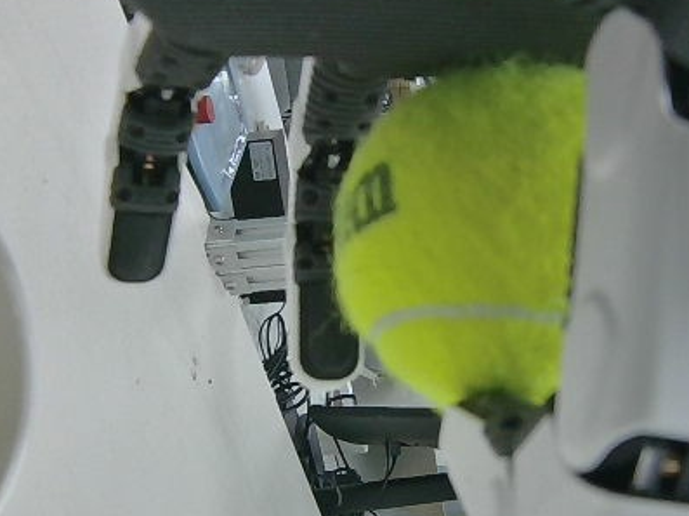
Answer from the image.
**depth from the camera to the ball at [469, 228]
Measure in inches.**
4 in

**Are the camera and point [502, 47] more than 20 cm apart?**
nope

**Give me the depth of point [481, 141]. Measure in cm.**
11 cm

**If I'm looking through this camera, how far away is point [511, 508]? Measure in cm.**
10 cm

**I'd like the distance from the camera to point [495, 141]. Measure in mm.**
109 mm

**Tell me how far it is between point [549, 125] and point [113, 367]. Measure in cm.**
42 cm

